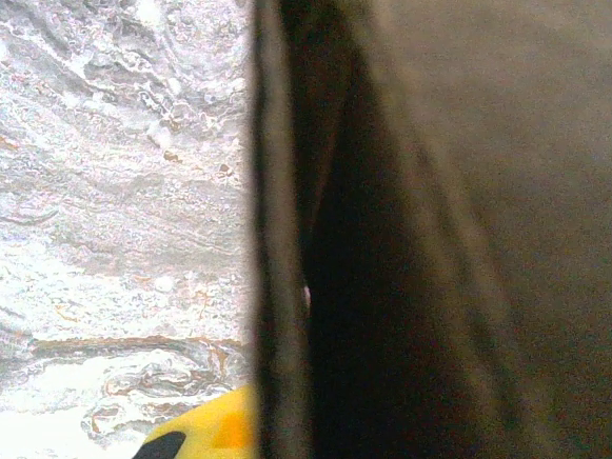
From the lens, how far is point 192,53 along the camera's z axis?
0.264m

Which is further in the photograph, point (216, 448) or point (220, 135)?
point (220, 135)

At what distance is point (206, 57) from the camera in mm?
265

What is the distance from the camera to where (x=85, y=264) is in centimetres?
26.5

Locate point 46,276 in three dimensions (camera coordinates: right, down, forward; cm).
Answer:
(-16.3, 3.0, 26.2)

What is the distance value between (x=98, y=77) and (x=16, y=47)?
0.048m

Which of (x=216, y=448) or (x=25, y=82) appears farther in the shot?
(x=25, y=82)

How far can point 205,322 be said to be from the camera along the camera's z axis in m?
0.279

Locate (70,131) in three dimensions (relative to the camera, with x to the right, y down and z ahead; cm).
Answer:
(-14.6, -6.1, 25.7)

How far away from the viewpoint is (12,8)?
9.72 inches

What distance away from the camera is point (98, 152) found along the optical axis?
260 mm

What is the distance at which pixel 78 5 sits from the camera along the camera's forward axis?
0.252 m

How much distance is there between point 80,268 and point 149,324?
0.182ft

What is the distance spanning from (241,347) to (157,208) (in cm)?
10.9

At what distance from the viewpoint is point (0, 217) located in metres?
0.255

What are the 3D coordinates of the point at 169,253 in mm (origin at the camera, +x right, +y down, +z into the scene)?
(-89, 15, 272)

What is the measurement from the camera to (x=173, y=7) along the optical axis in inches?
10.22

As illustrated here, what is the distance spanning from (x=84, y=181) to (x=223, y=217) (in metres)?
0.088

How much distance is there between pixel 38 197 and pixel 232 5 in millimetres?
171

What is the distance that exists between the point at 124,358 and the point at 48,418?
61mm
